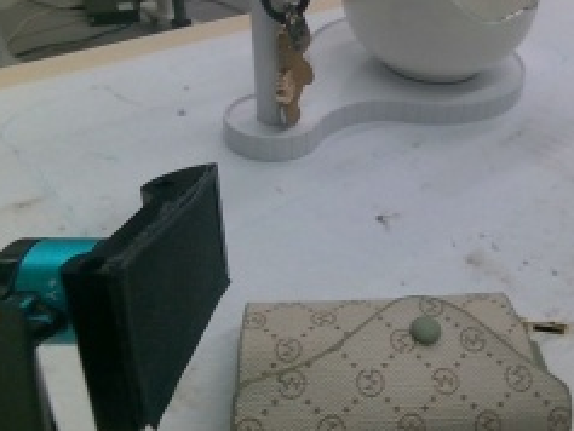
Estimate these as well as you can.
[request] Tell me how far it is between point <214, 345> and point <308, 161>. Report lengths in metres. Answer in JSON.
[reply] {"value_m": 0.130}
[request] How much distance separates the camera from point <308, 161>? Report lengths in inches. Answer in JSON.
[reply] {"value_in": 12.1}
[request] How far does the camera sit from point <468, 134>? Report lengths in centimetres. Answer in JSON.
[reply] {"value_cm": 32.9}
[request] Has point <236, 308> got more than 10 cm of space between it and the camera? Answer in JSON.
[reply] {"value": true}
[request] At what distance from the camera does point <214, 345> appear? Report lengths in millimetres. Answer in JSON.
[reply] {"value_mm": 214}
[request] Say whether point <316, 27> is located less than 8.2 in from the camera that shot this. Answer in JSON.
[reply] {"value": false}
